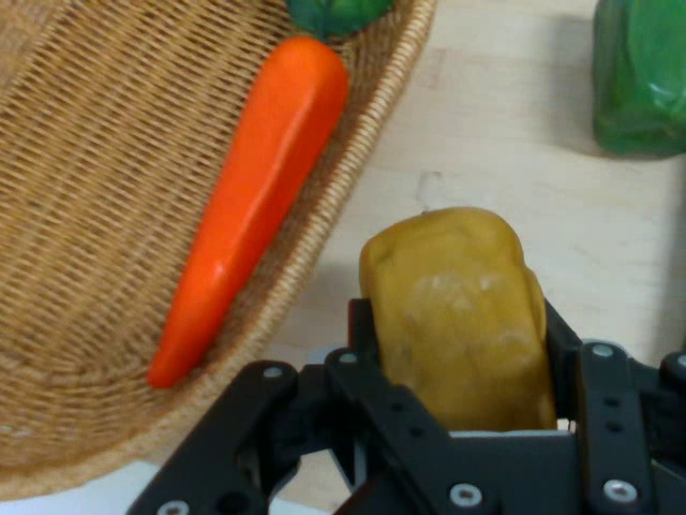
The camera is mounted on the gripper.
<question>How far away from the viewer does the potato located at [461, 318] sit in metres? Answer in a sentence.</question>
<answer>The distance between the camera and the potato located at [461, 318] comes out to 0.166 m.</answer>
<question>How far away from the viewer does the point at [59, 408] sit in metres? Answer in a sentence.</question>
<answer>The distance between the camera and the point at [59, 408] comes out to 0.301 m.</answer>
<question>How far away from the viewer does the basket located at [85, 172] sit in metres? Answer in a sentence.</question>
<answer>The distance between the camera and the basket located at [85, 172] comes out to 0.342 m.</answer>
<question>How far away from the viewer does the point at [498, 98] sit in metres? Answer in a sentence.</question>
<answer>The distance between the camera and the point at [498, 98] comes out to 0.327 m.</answer>
